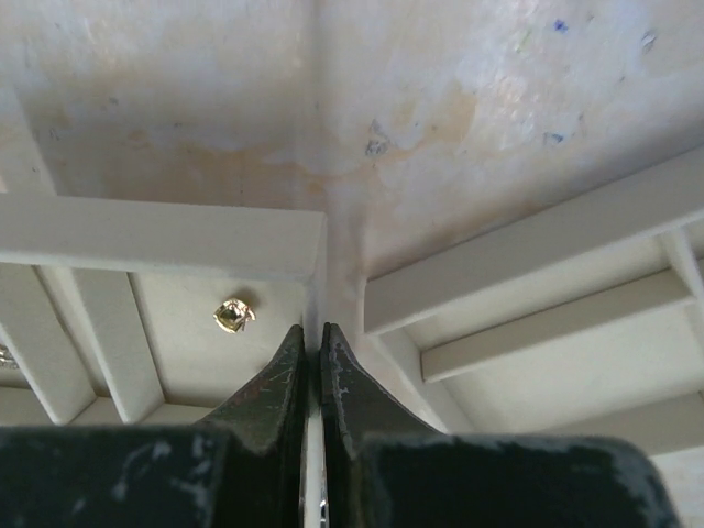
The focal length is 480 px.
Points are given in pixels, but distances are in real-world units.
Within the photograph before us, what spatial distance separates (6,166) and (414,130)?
152mm

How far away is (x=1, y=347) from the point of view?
16.2 cm

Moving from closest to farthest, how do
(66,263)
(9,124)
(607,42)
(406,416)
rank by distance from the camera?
1. (406,416)
2. (66,263)
3. (607,42)
4. (9,124)

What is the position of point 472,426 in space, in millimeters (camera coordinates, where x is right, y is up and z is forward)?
(64, -86, 255)

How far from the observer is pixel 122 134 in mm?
163

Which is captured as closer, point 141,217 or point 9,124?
point 141,217

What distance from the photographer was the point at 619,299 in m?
0.186

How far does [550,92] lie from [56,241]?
147 mm

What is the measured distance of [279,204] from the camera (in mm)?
178

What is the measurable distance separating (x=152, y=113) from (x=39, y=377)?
9.6 cm

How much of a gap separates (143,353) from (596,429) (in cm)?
21.7

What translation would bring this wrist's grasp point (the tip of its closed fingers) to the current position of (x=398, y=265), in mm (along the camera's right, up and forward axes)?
(30, 21, 46)

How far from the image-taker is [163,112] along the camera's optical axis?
0.157m

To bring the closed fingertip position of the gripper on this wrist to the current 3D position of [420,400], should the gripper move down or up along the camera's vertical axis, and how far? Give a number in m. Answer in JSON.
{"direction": "down", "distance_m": 0.036}

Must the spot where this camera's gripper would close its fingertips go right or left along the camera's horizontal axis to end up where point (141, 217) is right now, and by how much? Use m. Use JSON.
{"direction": "left", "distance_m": 0.045}

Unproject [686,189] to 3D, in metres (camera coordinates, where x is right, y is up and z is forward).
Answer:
(0.103, 0.023, 0.150)

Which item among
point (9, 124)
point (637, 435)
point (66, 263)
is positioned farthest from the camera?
point (637, 435)

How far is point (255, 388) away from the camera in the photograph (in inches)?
3.60

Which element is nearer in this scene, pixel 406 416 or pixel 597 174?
pixel 406 416

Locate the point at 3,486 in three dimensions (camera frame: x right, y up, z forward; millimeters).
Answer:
(-23, -15, 30)

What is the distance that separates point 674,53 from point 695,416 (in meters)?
0.170

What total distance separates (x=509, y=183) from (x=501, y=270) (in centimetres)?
3.1

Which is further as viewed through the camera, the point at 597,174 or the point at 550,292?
the point at 550,292

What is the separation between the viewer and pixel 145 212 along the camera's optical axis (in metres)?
0.125

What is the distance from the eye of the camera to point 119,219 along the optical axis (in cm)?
12.2

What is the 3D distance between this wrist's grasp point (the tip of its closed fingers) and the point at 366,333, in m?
0.035

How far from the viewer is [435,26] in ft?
0.456
